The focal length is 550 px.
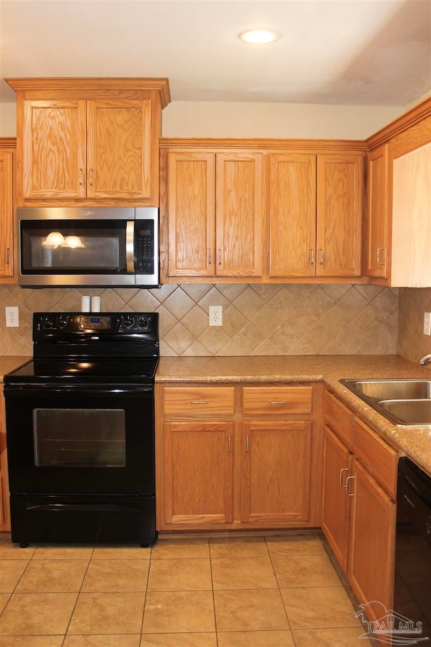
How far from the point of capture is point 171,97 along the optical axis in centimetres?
317

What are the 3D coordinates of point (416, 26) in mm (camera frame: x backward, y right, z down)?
(-2238, 822, -1214)

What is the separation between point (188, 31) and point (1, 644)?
2.53m

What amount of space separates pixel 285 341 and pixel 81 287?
49.6 inches

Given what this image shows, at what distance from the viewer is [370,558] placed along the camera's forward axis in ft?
6.72

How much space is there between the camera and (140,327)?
10.7 ft

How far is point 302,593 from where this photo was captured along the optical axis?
2.38 metres

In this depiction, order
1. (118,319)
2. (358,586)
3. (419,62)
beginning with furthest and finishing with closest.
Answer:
(118,319) > (419,62) > (358,586)

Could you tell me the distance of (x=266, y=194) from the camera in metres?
3.02

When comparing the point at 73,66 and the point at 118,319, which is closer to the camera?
the point at 73,66

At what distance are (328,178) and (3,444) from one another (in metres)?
2.23

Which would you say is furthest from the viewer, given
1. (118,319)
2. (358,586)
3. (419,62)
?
(118,319)

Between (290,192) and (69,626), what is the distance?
2321mm

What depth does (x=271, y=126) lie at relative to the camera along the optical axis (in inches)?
129

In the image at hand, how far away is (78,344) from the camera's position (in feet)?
10.6

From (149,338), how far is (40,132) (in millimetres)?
1283

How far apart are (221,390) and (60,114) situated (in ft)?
5.52

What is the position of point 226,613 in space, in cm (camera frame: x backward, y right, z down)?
(-225, 5, 119)

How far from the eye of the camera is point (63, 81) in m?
2.85

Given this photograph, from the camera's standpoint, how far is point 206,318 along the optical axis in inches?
131

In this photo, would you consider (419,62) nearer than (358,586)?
No

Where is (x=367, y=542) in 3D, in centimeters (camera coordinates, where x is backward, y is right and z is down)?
(-208, 58, 83)
